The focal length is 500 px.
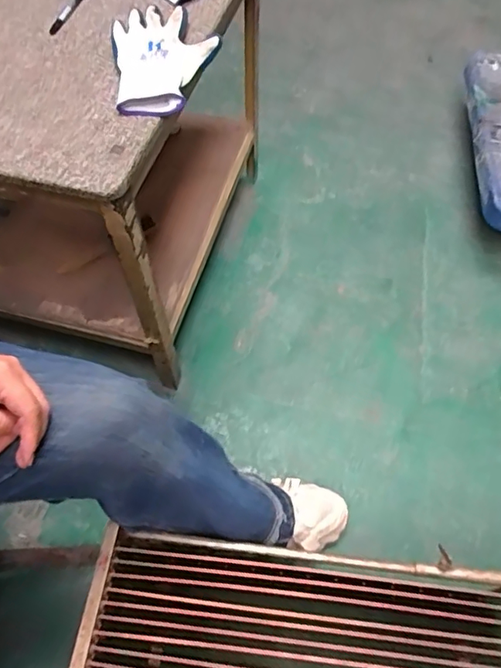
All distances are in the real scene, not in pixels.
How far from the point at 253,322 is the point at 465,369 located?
43.2cm

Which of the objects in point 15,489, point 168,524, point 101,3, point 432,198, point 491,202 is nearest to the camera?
point 15,489

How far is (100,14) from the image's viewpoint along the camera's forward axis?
706mm

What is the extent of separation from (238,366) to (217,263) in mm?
259

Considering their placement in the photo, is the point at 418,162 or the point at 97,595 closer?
the point at 97,595

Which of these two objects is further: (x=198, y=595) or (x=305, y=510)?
(x=305, y=510)

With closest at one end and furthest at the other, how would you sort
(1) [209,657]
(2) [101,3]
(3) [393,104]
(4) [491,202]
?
(1) [209,657]
(2) [101,3]
(4) [491,202]
(3) [393,104]

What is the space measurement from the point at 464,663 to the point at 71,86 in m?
0.80

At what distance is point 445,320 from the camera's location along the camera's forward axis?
1042 millimetres

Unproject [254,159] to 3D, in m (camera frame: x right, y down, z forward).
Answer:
(0.011, -0.432, 1.220)

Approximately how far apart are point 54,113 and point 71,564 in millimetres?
660

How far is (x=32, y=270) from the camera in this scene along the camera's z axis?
907 mm

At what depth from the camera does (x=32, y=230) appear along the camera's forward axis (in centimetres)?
89.3

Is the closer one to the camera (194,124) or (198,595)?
(198,595)

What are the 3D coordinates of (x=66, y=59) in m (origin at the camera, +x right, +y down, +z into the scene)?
(-0.246, -0.366, 0.640)

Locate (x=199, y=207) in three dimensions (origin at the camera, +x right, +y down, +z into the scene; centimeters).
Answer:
(-10.0, -24.7, 96.2)

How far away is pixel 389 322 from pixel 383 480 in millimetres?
328

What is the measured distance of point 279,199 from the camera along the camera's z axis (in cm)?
122.2

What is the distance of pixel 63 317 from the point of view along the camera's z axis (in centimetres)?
86.8

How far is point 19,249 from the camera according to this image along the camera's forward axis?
0.90m

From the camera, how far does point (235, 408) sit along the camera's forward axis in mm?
967

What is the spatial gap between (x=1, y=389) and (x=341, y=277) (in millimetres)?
843

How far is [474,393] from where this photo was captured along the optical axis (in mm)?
954
